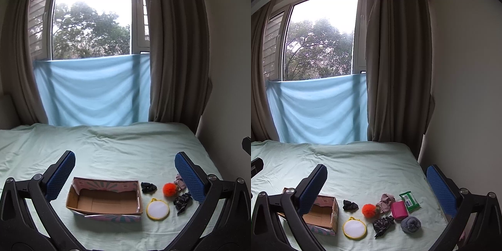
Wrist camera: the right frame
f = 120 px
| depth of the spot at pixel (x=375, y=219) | 43.6 centimetres |
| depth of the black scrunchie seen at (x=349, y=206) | 48.1 centimetres |
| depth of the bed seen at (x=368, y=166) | 79.7 centimetres |
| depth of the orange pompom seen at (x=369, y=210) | 43.9 centimetres |
